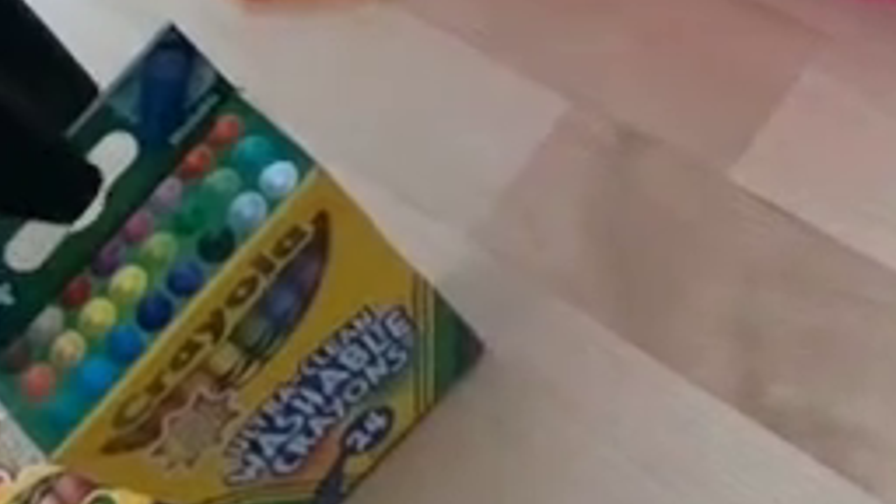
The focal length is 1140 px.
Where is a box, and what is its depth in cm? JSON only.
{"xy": [222, 348], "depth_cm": 21.6}
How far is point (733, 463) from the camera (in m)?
0.26
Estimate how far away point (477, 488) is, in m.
0.28
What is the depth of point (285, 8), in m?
0.35
